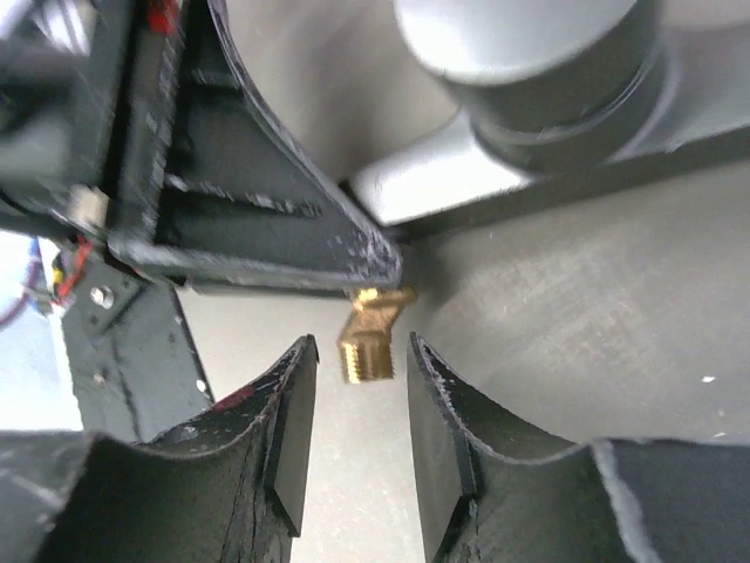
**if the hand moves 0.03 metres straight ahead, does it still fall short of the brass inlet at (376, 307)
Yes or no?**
no

